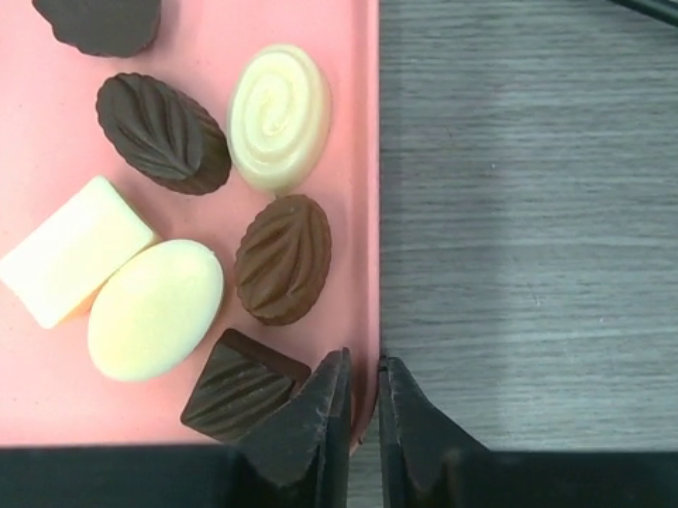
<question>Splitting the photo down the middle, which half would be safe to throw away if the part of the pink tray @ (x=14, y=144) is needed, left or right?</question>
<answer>Right</answer>
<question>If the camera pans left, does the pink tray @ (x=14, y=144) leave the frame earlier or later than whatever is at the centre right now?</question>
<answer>Later</answer>
